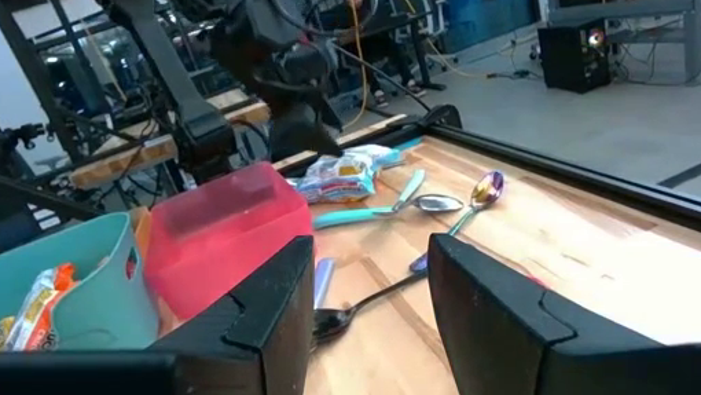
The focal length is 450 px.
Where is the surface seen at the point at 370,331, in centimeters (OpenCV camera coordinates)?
(1.6, 11.1, 37.8)

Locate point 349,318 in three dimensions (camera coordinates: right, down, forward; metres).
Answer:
(-0.001, 0.105, 0.394)

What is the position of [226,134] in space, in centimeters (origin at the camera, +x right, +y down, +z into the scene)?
(-19.5, -9.9, 69.1)

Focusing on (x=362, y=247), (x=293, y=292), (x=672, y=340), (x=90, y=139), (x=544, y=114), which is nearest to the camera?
(x=293, y=292)

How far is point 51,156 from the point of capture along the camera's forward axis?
78.14 inches

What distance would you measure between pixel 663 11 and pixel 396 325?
3.47m

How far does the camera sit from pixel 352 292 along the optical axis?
17.06 inches

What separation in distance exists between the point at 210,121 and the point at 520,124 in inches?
113.18

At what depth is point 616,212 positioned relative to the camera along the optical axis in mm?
425

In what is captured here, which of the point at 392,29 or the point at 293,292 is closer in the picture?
the point at 293,292

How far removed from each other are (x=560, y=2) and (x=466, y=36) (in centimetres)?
169.8

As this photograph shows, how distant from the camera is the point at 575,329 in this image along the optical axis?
0.214 ft

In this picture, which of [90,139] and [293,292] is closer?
[293,292]

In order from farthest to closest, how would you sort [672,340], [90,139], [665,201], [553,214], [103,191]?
[90,139]
[103,191]
[553,214]
[665,201]
[672,340]

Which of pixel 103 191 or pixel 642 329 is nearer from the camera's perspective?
pixel 642 329

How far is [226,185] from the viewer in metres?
0.70

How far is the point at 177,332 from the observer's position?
6.3 cm

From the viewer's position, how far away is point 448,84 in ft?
15.68

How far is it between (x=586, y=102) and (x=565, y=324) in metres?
3.55

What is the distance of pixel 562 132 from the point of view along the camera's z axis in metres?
2.82

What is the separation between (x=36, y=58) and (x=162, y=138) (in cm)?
101.9

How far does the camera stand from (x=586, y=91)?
132.22 inches

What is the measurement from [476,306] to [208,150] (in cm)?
64.8
